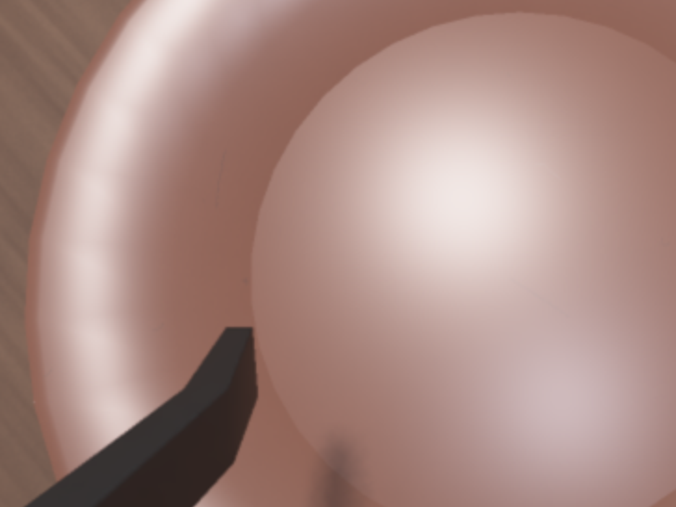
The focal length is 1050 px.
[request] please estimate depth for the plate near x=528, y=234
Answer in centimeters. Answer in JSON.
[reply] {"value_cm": 21.2}
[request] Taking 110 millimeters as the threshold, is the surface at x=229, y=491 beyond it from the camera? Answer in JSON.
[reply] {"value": true}
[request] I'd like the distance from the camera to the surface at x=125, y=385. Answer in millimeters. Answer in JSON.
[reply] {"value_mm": 215}
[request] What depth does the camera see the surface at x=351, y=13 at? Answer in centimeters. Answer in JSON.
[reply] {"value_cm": 22.5}
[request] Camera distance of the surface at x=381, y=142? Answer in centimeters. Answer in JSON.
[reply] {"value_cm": 22.2}
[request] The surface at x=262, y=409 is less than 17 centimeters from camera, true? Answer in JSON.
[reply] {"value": false}
